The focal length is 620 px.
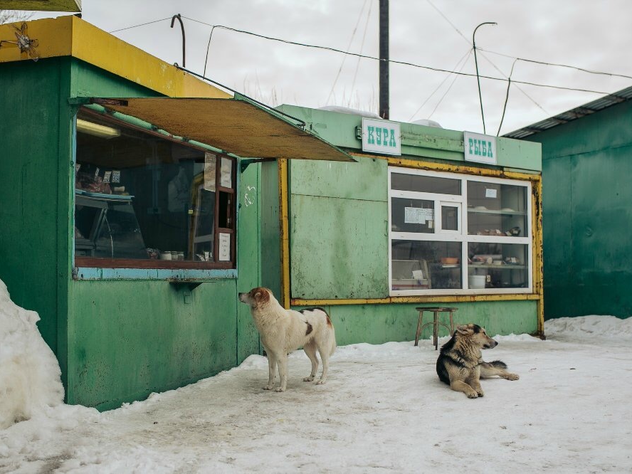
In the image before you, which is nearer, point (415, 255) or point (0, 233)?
point (0, 233)

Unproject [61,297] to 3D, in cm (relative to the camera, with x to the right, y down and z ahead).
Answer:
(-207, 49, 507)

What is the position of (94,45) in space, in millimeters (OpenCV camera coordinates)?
(-1902, -1641, 5351)

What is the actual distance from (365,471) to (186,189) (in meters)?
4.02

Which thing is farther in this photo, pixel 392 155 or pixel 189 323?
pixel 392 155

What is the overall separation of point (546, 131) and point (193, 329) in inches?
400

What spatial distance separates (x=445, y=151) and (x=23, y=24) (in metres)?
7.31

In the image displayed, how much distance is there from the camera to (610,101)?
12252 mm

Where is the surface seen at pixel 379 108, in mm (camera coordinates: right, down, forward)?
(1393, -2808, 13461)

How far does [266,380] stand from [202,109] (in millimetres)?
3289

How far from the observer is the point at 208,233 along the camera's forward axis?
7277 millimetres

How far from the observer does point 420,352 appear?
29.9 ft

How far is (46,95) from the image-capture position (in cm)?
524

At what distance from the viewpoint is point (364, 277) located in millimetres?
9695

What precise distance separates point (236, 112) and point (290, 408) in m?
2.70

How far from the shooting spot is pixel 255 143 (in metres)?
6.55

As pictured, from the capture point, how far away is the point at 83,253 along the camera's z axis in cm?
536

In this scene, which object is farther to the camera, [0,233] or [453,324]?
[453,324]

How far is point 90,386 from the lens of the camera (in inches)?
208

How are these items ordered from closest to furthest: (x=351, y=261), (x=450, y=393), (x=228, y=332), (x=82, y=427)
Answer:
(x=82, y=427), (x=450, y=393), (x=228, y=332), (x=351, y=261)

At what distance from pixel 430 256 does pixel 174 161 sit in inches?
216

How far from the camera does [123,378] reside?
5695 millimetres

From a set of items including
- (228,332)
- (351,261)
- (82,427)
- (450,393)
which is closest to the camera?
(82,427)
